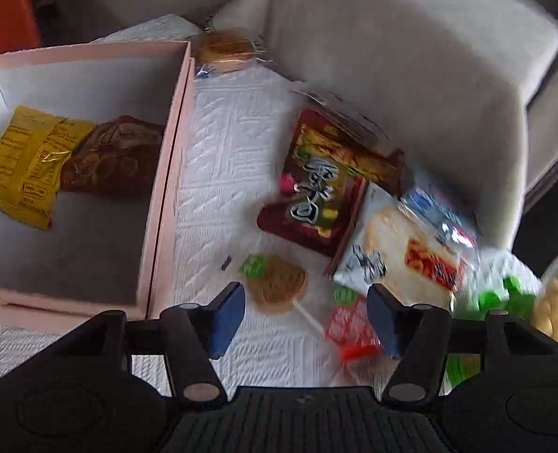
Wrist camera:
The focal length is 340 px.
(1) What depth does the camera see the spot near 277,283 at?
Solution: I'd estimate 20.6 centimeters.
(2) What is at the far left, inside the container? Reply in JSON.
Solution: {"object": "yellow packet"}
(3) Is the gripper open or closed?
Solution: The gripper is open.
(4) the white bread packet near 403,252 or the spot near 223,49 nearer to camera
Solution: Pretty sure it's the white bread packet.
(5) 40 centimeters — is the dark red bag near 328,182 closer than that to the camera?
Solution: Yes.
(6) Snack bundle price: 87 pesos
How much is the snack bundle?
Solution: The snack bundle costs 87 pesos.
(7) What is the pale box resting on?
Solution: The pale box is resting on a white surface.
